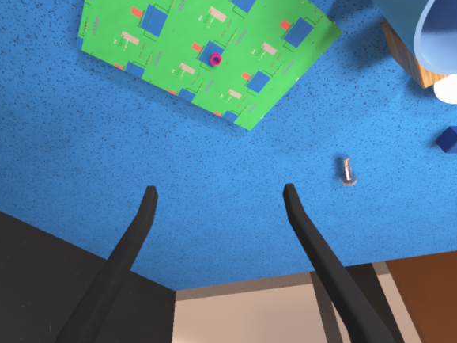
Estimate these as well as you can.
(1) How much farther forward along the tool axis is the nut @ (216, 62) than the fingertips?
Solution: 15.4 cm ahead.
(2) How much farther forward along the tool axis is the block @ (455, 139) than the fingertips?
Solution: 16.2 cm ahead.
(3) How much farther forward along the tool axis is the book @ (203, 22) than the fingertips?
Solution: 15.5 cm ahead.
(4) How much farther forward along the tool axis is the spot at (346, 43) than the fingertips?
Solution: 17.8 cm ahead.
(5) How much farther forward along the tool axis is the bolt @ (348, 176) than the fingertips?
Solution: 16.7 cm ahead.
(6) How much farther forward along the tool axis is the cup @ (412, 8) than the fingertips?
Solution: 7.7 cm ahead.
